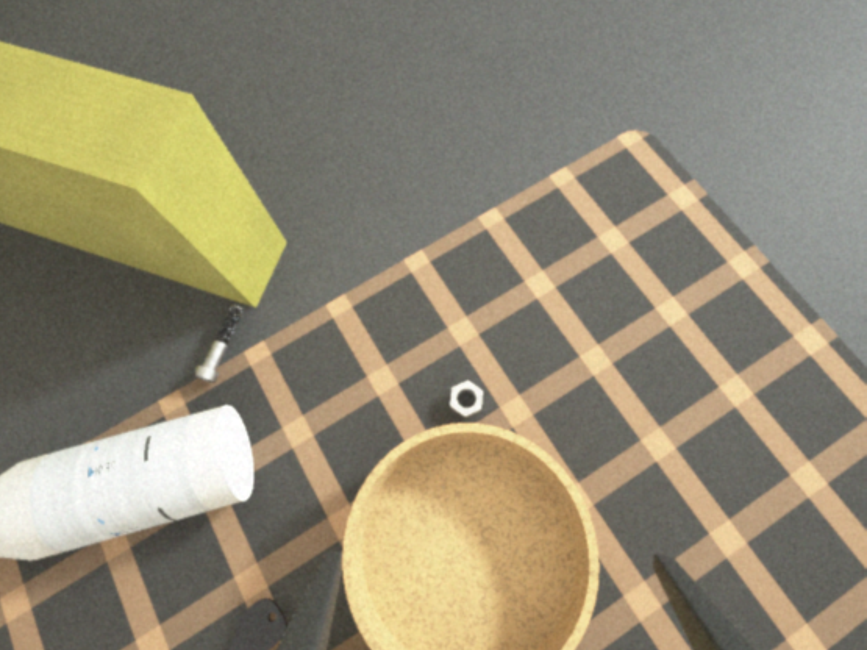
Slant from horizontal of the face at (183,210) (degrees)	90
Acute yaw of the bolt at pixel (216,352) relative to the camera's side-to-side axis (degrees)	71
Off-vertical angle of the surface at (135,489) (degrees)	69
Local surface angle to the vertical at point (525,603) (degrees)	90
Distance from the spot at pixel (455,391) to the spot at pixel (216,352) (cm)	13.2
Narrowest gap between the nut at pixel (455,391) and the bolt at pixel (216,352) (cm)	12.6
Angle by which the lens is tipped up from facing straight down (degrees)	17
